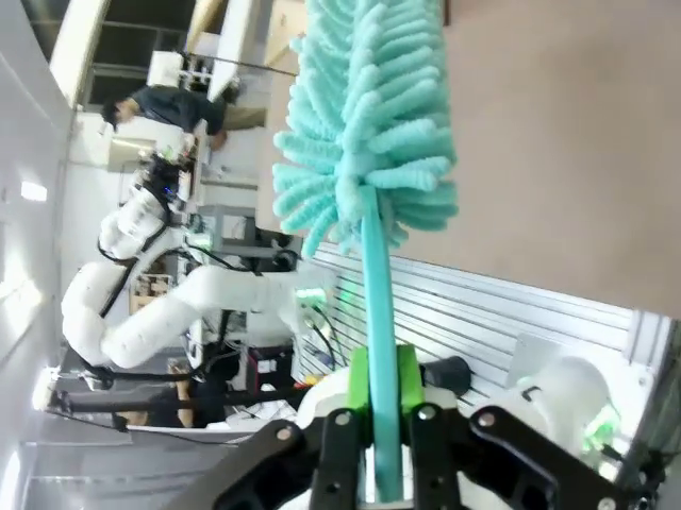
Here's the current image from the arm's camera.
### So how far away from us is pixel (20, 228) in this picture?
Pixel (20, 228) sits about 3.127 meters away.

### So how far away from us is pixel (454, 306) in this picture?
Pixel (454, 306) sits about 0.663 meters away.

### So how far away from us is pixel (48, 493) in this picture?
Pixel (48, 493) sits about 2.333 meters away.

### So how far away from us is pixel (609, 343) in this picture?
Pixel (609, 343) sits about 0.412 meters away.

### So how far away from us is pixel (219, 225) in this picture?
Pixel (219, 225) sits about 2.360 meters away.

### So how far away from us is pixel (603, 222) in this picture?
Pixel (603, 222) sits about 0.331 meters away.

